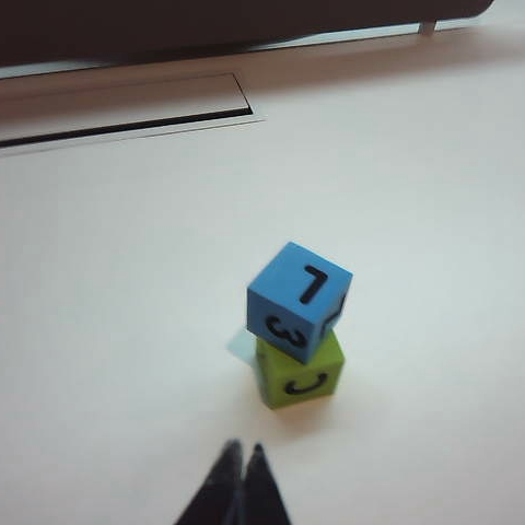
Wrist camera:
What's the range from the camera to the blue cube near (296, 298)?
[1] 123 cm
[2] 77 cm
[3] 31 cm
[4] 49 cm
3
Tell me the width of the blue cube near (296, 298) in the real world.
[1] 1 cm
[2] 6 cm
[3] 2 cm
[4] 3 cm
2
